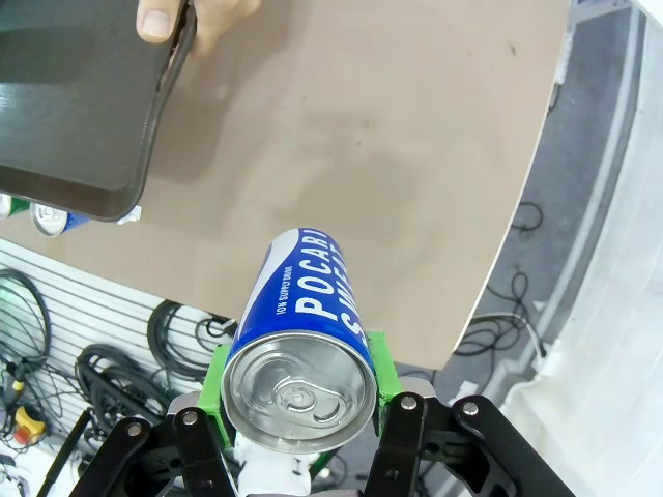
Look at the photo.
depth from camera for pixel (162, 250)
Measure in m.
0.45 meters
Depth of pixel (527, 379) from the viewer? Measure in m.
1.60 meters
What's the spatial distance between pixel (570, 52) and pixel (391, 192)? Measure in m.
1.50 meters
